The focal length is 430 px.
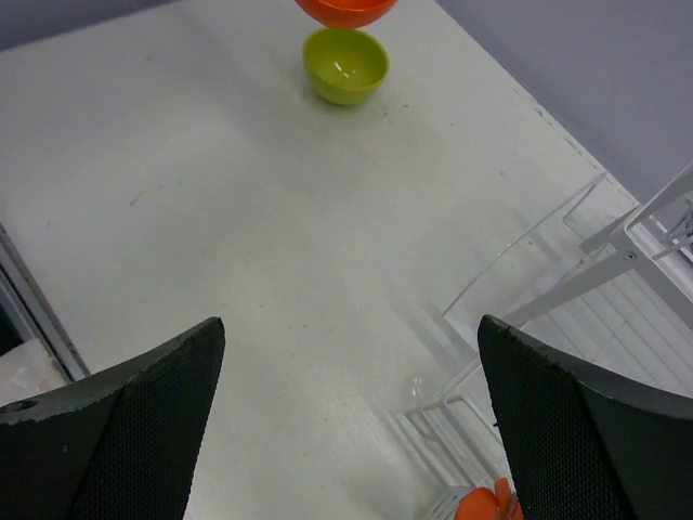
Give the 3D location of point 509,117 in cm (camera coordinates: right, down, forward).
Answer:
(23.1, -22.4, 63.5)

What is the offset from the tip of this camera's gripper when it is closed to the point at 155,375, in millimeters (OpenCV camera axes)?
(-45, 7, -51)

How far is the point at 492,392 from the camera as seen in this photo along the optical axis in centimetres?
13.8

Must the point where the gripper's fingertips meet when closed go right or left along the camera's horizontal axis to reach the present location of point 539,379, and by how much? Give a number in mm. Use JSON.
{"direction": "right", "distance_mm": 46}

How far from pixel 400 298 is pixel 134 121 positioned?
37.5 cm

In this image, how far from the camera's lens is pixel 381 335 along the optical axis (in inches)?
18.05

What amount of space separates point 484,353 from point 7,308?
17.35 inches

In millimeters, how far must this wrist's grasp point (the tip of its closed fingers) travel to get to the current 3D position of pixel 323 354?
299

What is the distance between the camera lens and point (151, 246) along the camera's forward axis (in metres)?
0.445

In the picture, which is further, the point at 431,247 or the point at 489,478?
the point at 431,247

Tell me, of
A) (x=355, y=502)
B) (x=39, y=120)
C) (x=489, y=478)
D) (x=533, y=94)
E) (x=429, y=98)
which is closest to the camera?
(x=355, y=502)

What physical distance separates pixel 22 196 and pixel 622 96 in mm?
754

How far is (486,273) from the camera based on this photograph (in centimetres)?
51.8

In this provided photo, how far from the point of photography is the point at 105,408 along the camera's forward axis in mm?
79

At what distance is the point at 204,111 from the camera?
1.727 feet

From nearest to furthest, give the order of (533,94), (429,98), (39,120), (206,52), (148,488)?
(148,488)
(39,120)
(206,52)
(429,98)
(533,94)

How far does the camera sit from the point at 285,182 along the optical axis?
1.670 ft

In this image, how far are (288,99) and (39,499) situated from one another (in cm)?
56.2

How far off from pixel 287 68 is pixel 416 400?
461mm

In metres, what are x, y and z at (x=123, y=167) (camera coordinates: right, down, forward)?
(-0.260, -0.112, 0.474)

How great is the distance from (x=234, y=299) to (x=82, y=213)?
185 millimetres

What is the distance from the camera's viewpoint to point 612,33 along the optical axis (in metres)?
0.559

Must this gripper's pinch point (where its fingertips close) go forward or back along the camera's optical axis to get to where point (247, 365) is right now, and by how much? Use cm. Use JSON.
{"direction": "forward", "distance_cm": 26.8}

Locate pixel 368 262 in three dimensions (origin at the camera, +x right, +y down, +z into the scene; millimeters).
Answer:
(15, -5, 490)

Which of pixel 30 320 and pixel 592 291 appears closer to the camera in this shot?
pixel 30 320

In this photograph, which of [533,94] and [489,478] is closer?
[489,478]

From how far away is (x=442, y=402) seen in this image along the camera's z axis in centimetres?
44.1
